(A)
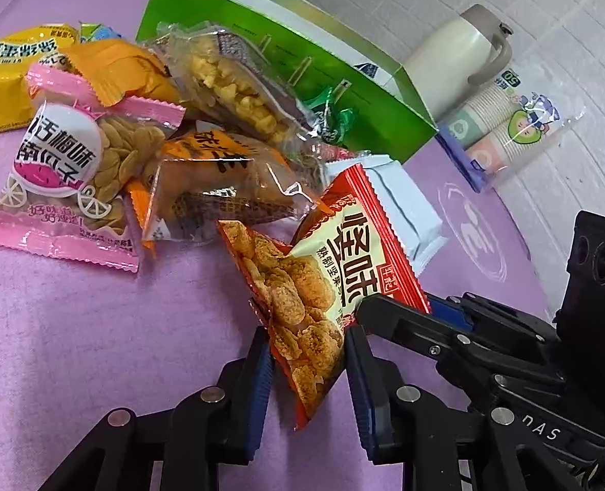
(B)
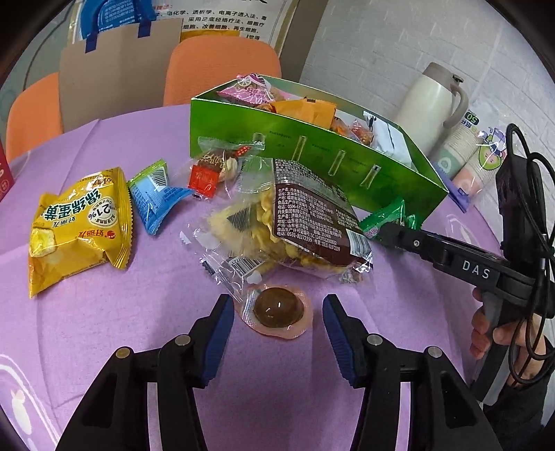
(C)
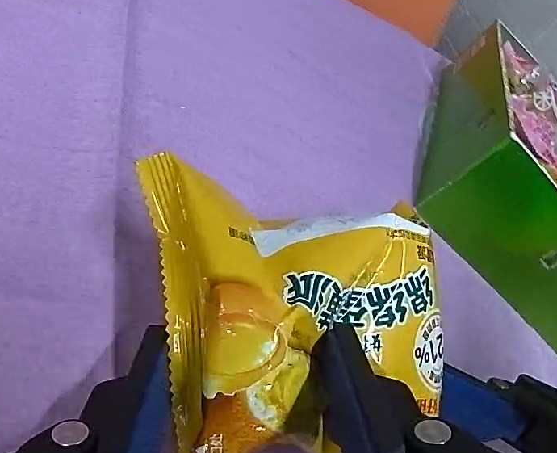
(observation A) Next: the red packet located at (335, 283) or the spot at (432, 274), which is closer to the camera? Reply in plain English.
The red packet located at (335, 283), I think.
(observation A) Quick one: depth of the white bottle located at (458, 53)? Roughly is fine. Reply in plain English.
0.42 m from the camera.
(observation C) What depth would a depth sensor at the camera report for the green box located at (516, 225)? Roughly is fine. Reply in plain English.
Roughly 0.23 m from the viewpoint.
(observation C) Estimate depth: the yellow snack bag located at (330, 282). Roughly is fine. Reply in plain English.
Maybe 0.13 m.
